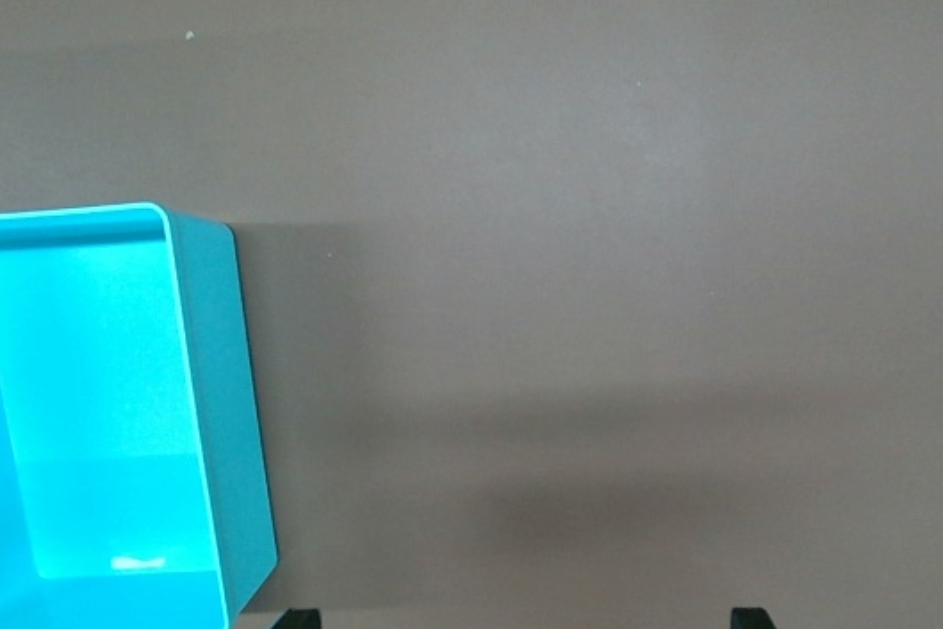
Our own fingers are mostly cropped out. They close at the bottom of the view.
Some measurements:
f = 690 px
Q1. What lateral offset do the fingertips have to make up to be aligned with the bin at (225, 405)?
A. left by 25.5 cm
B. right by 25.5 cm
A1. A

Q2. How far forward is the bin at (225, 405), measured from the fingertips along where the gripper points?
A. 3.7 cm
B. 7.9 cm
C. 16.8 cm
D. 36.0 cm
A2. D

